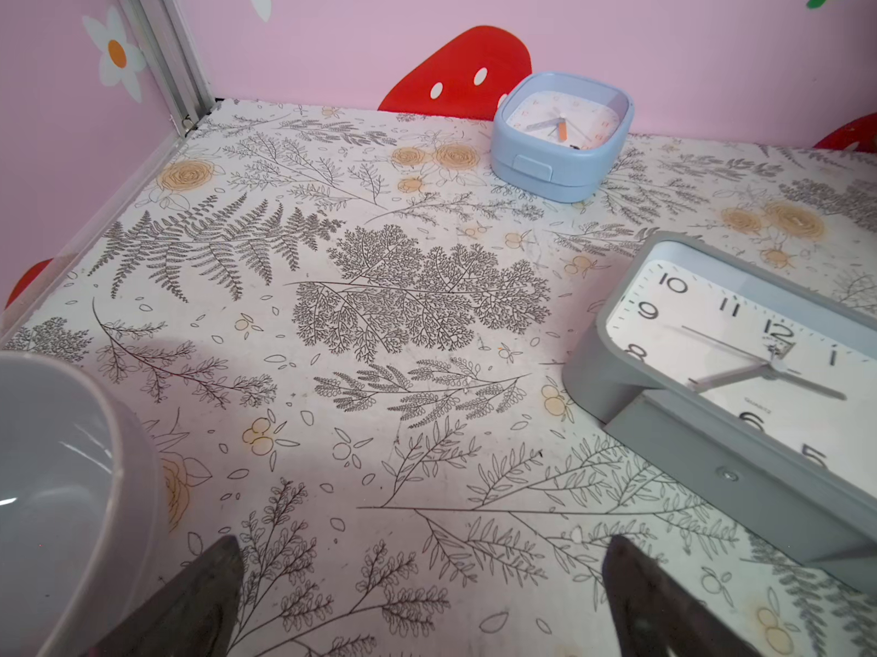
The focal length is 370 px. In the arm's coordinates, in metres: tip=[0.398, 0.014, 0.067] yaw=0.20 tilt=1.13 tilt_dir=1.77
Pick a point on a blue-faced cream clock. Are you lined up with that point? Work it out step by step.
Blue-faced cream clock: pixel (563, 117)
Spot straight below the gripper: (429, 577)
Gap right in the picture ≈ 0.102 m
Gap up in the picture ≈ 0.274 m
Picture right, in the arm's axes = (cos(yaw), sin(yaw)) = (cos(0.20), sin(0.20)) = (0.980, 0.199)
Picture up, in the arm's axes = (-sin(yaw), cos(yaw)) = (-0.199, 0.980)
Move = gap right × picture right + gap up × picture up = 0.102 × (0.980, 0.199) + 0.274 × (-0.199, 0.980) = (0.045, 0.289) m
Goal = tip + move = (0.398, 0.014) + (0.045, 0.289) = (0.443, 0.303) m
Distance to move = √(0.045² + 0.289²) = 0.292 m
Lined up (within 0.02 m)? 0.292 ≥ 0.02, so no
